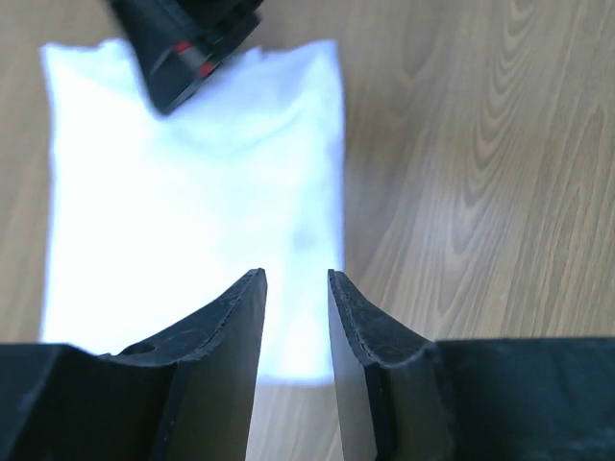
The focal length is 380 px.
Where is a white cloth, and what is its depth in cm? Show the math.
Location: (209, 192)
Endpoints: (52, 210), (341, 212)
Span in the image = sqrt((341 - 52)**2 + (212 - 210)**2) = 289 px
Physical span ~ 21.7 cm
Depth = focal length * physical span / span in the image = 380 * 21.7 / 289 = 28.5 cm
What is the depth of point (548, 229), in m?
0.274
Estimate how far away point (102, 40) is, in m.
0.289
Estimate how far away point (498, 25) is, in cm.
28.6
